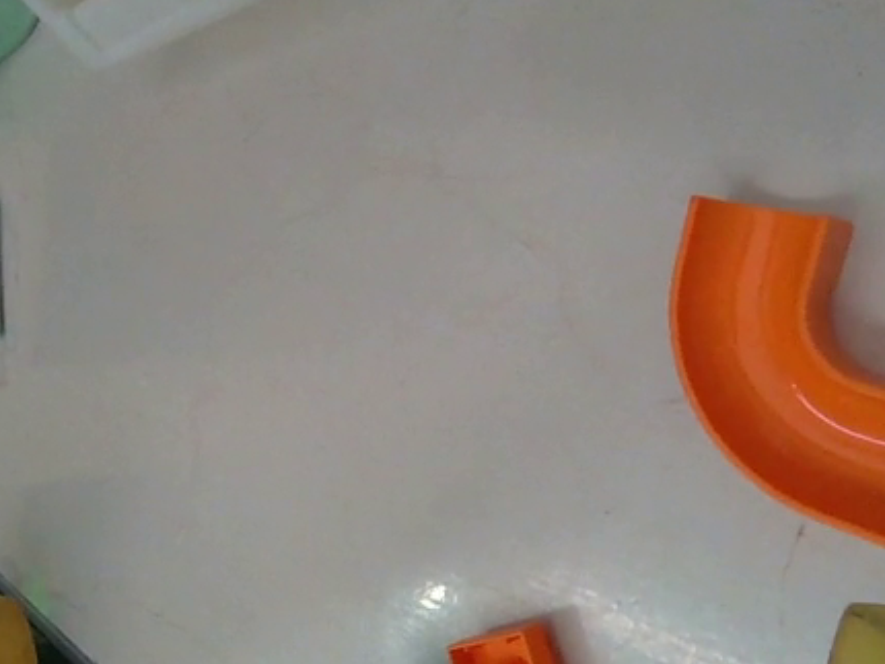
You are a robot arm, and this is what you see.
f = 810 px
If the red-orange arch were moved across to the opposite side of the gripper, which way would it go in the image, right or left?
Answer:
left
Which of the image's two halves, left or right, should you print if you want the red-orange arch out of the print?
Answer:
left
